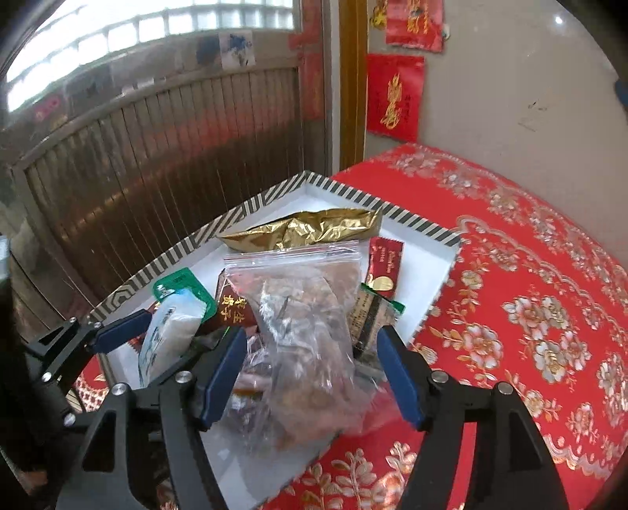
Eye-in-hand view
Point (323, 172) sits 699mm from the camera.
The distance of point (451, 217) from point (494, 395) is about 304mm.
Point (327, 102) lies at a distance from point (331, 226) of about 508mm.
